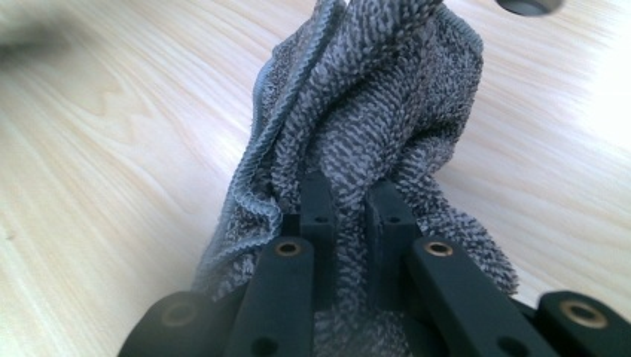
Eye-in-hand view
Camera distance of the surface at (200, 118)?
roughly 8.8 inches

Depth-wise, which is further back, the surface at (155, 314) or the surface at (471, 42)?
the surface at (471, 42)

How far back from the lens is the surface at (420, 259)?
roughly 2.5 inches

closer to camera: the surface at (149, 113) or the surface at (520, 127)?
the surface at (520, 127)

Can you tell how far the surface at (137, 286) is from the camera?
roughly 6.9 inches

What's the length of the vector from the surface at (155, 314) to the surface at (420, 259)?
roughly 2.0 inches

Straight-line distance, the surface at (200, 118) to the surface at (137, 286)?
roughly 4.4 inches

